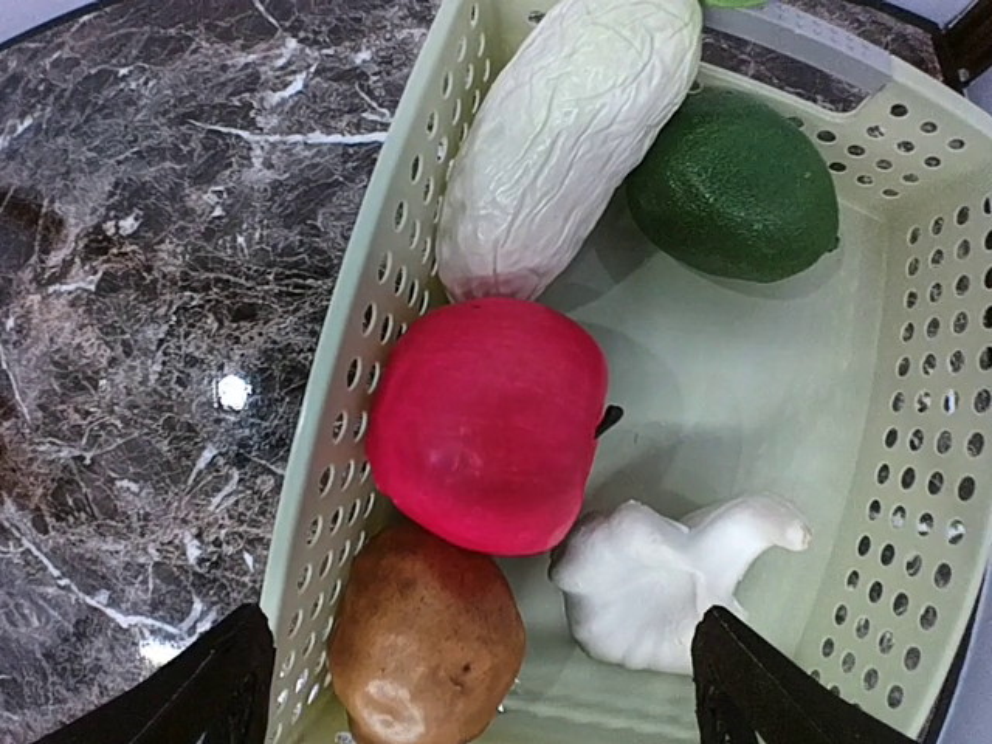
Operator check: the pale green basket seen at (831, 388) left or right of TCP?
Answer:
Right
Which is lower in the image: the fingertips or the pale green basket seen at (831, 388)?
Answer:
The fingertips
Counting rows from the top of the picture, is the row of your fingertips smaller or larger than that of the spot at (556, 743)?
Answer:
Smaller
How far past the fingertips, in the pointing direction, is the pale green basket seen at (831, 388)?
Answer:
108 mm
